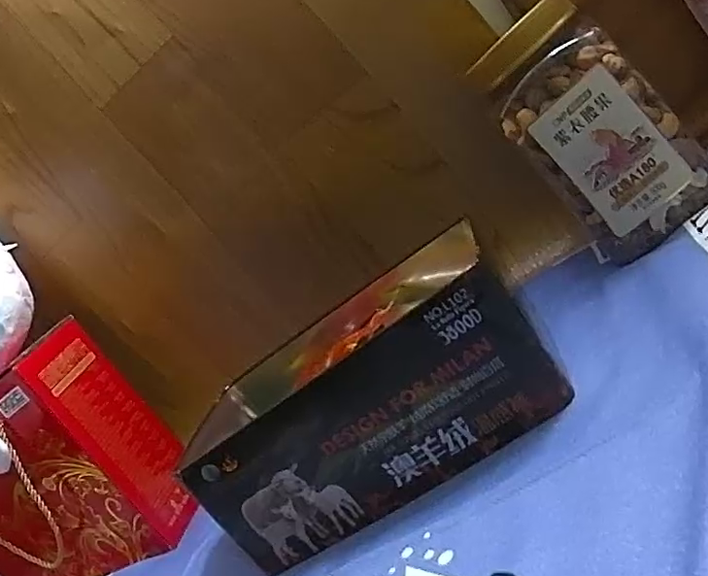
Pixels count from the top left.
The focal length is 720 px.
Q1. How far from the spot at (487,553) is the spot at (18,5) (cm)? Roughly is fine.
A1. 52

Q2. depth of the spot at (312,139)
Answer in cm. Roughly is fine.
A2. 53

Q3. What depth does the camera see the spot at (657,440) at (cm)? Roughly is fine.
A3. 26

